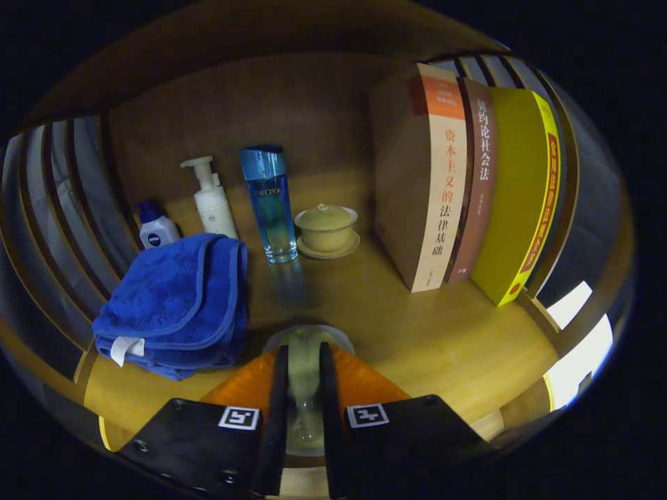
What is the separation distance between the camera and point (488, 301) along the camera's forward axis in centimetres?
22.4

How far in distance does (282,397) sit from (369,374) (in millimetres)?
44

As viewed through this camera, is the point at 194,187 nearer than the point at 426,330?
No

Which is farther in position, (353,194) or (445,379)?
(353,194)

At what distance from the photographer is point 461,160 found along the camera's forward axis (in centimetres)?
16.7

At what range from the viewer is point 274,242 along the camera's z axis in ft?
1.026

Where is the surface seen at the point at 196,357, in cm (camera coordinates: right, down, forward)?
(-10.6, 9.9, 13.8)

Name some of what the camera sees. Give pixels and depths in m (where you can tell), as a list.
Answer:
- blue glass bottle (269, 205)
- blue cap (148, 211): 0.255 m
- folded blue towel (177, 298): 0.158 m
- white pump bottle (213, 201): 0.277 m
- saucer (328, 255): 0.310 m
- wooden countertop (427, 333): 0.198 m

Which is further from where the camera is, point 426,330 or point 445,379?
point 426,330

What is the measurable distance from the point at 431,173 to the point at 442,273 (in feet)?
0.431

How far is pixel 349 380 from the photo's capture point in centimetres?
9.2

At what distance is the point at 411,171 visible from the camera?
0.210 m

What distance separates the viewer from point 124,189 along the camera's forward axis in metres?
0.251

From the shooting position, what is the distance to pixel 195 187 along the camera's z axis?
293 millimetres

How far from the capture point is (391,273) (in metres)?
0.291

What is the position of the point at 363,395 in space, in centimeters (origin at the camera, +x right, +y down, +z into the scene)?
(1.5, 7.0, 7.8)

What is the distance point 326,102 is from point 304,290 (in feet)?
1.006

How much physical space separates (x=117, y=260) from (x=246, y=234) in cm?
23.0
